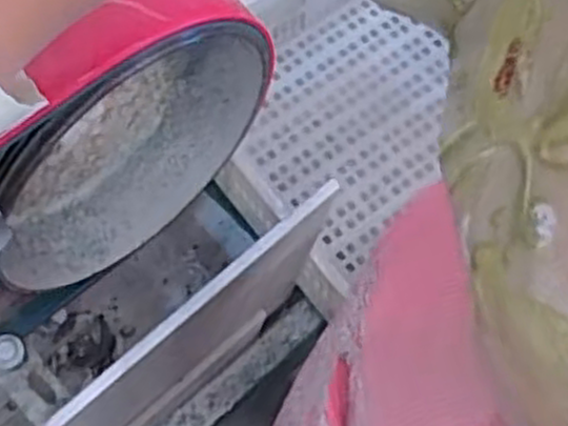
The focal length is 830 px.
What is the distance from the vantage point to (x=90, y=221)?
74.9 cm

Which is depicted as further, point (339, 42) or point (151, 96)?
point (151, 96)

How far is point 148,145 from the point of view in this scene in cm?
77.7

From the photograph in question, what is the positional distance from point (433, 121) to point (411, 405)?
304 mm

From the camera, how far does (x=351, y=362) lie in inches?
17.01

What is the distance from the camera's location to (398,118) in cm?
62.0

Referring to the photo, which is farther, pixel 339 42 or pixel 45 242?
pixel 45 242

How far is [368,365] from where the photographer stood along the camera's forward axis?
40.0 cm

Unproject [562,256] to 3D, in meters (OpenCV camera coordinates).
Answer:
(0.062, 0.010, 0.189)

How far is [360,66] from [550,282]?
0.452 meters

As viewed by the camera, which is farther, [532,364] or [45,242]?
[45,242]

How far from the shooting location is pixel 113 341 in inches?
47.21

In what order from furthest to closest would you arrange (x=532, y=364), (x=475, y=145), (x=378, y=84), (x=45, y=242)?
(x=45, y=242) > (x=378, y=84) > (x=475, y=145) > (x=532, y=364)

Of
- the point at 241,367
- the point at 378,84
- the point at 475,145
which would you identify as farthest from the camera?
the point at 241,367

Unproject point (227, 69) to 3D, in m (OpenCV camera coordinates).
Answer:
(-0.049, -0.122, 0.715)

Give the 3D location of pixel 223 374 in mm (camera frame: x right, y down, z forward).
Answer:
(-74, 196, 995)

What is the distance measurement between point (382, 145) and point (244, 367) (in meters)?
0.472

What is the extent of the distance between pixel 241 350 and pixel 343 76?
472mm

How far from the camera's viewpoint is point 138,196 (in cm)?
76.7

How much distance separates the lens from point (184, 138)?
76.6cm

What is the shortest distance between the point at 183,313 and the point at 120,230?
15.1 centimetres

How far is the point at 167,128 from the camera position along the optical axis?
0.772 meters

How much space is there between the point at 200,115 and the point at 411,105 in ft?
0.705
